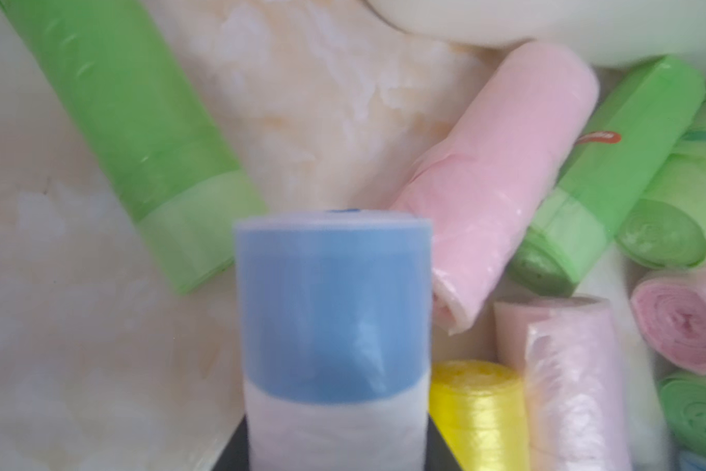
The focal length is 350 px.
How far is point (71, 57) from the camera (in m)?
0.11
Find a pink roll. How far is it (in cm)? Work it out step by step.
Location: (484, 177)
Opposite edges: (433, 147), (537, 206)
Size in pixels = √((537 − 433)² + (206 − 147)²) = 120 px
True size ≈ 5.1 cm
Distance = focal length × true size / size in pixels = 350 × 5.1 / 120 = 14.9 cm
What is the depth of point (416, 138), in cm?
18.8
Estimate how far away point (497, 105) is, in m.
0.16
